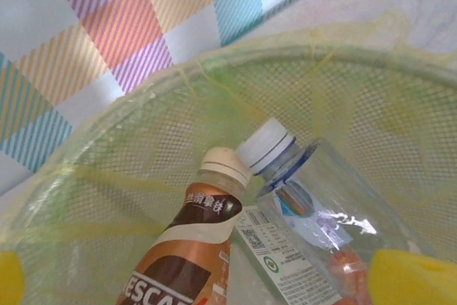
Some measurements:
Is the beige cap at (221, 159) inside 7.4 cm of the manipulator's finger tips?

no

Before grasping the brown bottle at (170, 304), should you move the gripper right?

no

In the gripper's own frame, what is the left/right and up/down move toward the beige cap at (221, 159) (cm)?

right 1.7 cm / down 3.3 cm

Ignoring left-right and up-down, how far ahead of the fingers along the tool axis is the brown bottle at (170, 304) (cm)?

4.7 cm

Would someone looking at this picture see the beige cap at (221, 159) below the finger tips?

no

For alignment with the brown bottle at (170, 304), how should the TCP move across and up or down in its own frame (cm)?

left 1.1 cm / down 7.4 cm

